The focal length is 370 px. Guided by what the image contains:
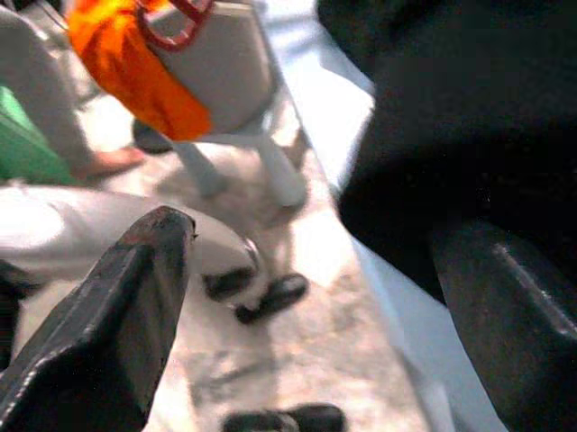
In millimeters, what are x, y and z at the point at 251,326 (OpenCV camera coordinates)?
(-88, 272, 874)

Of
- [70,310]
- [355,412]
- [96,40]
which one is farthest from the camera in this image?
[355,412]

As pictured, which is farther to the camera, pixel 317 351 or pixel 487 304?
pixel 317 351

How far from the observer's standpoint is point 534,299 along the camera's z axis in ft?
0.21

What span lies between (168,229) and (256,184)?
963mm

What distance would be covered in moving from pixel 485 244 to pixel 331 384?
78.6 cm

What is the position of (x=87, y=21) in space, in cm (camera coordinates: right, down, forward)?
(-28.9, -27.8, 52.6)

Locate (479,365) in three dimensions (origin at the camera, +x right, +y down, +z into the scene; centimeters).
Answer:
(4.0, 3.2, 7.7)

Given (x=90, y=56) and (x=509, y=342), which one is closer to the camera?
(x=509, y=342)

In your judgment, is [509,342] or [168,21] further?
[168,21]

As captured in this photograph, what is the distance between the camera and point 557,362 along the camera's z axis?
5.8 centimetres

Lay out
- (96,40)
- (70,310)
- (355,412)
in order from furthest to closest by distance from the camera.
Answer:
(355,412) > (96,40) > (70,310)

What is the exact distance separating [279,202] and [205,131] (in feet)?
1.09

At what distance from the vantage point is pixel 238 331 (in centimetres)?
87.8

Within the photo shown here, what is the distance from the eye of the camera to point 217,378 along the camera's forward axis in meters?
0.85

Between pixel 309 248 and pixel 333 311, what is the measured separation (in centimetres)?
16.4

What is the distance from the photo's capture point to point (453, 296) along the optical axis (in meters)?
0.09

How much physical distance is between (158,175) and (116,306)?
112.4 cm

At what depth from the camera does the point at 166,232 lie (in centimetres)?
8.1

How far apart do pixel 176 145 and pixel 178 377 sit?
0.56m

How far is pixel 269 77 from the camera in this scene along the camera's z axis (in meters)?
0.75

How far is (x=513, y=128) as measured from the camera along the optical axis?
7.6 centimetres

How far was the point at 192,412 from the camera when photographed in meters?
0.84
